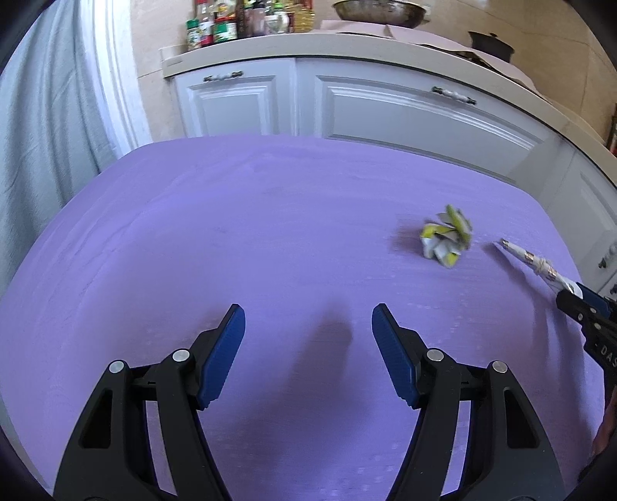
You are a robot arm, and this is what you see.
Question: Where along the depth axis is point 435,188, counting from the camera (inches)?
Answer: 9.3

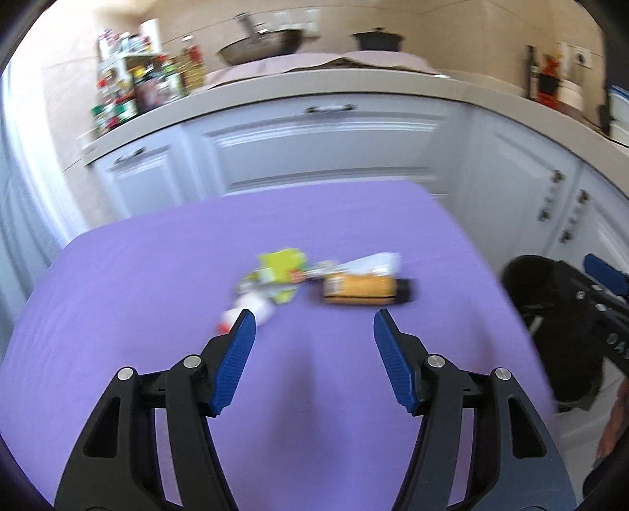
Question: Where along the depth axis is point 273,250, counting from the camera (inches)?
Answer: 9.9

